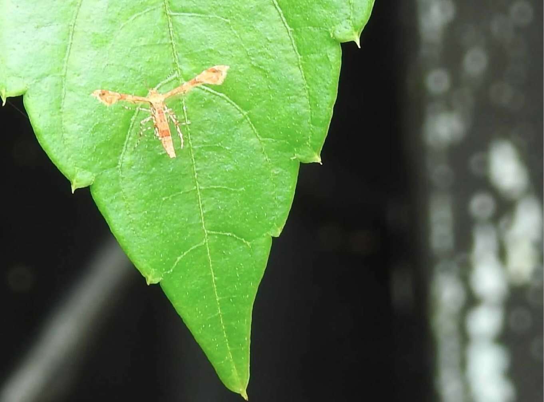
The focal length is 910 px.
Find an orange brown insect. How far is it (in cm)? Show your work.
Position in the image: (160, 103)
Opposite edges: (104, 103), (223, 79)
Apparent span = sqrt((223 - 104)^2 + (103 - 79)^2) = 121 px
Actual span ≈ 1.4 cm
Distance = focal length * actual span / apparent span = 910 * 1.4 / 121 = 10.5 cm
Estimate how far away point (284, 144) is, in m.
0.110
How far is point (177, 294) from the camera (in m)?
0.110
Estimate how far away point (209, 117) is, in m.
0.109
